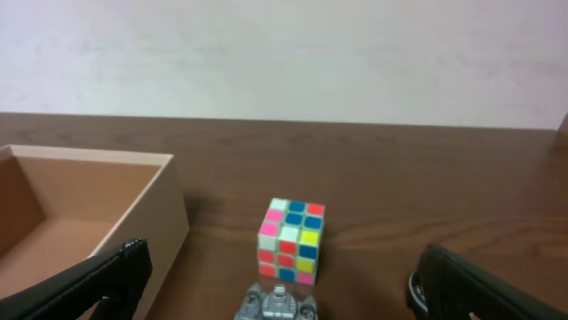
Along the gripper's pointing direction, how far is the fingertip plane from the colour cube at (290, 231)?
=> approximately 0.139 m
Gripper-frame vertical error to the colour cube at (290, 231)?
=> down 0.098 m
